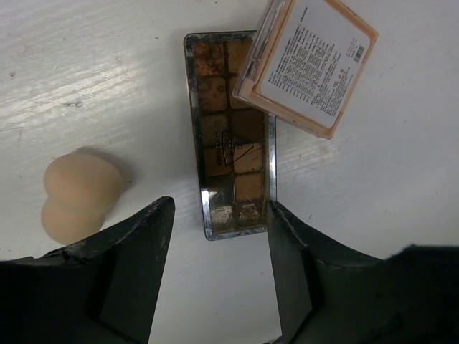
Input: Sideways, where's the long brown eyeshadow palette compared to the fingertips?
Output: right by 9 mm
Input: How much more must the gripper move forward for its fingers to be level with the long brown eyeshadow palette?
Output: 49 mm
